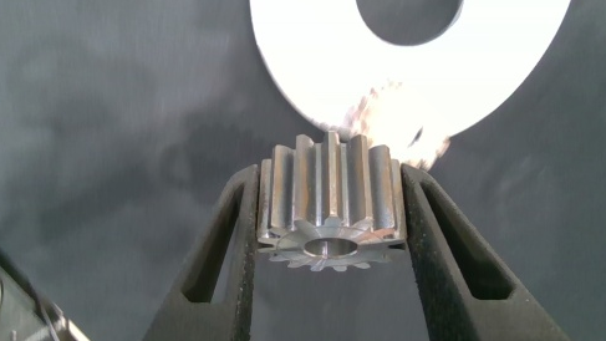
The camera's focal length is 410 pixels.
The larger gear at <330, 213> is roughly 3.8 cm across.
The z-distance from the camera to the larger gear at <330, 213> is 9.9 cm.
